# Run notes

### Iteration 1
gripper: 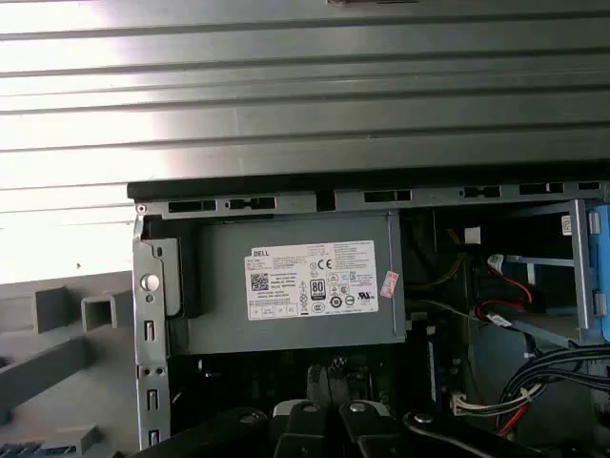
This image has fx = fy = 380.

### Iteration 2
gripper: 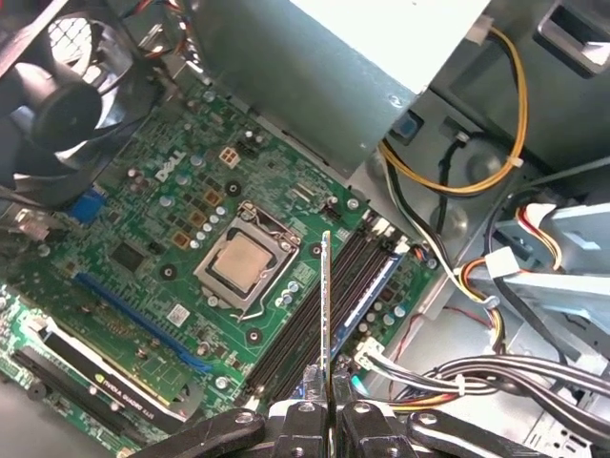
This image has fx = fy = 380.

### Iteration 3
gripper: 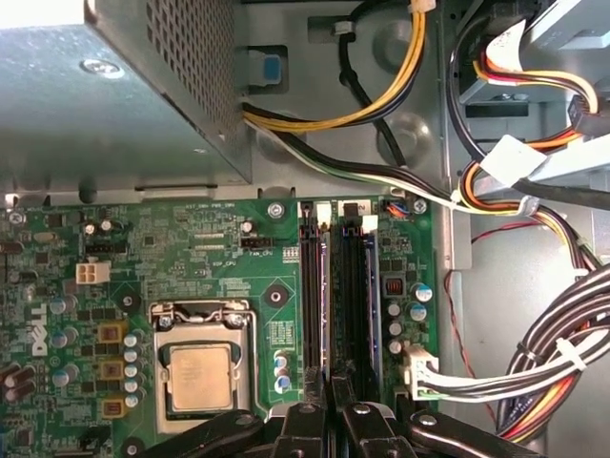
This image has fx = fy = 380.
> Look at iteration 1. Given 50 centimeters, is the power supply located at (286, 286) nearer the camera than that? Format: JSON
{"value": true}
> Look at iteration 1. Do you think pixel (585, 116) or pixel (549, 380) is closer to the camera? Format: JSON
{"value": "pixel (549, 380)"}
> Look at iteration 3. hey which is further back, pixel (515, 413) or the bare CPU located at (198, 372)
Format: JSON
{"value": "bare CPU located at (198, 372)"}
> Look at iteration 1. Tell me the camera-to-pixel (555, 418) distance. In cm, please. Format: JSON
{"value_cm": 37.8}
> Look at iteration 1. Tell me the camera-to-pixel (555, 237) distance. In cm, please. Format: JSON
{"value_cm": 25.1}
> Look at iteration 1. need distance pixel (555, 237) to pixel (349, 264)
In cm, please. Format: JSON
{"value_cm": 14.5}
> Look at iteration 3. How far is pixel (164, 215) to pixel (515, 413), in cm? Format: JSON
{"value_cm": 17.8}
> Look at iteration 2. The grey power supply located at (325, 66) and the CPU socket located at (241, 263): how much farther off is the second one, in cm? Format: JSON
{"value_cm": 10.1}
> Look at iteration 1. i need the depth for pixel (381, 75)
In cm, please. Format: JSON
{"value_cm": 38.7}
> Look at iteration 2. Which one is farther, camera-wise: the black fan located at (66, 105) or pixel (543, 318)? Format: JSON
{"value": "pixel (543, 318)"}
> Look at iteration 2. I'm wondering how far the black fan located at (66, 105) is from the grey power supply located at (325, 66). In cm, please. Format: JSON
{"value_cm": 11.6}
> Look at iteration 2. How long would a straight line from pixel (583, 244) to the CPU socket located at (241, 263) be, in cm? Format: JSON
{"value_cm": 21.9}
